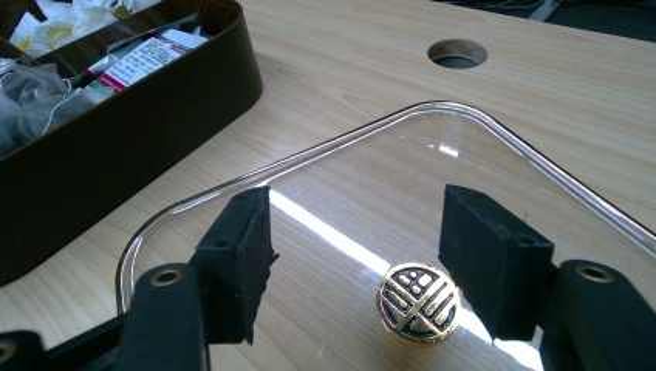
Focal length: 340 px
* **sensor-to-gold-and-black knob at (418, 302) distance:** 13.0 cm
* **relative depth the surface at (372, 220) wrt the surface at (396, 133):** -4.3 cm
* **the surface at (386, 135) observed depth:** 23.7 cm
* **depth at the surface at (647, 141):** 21.1 cm
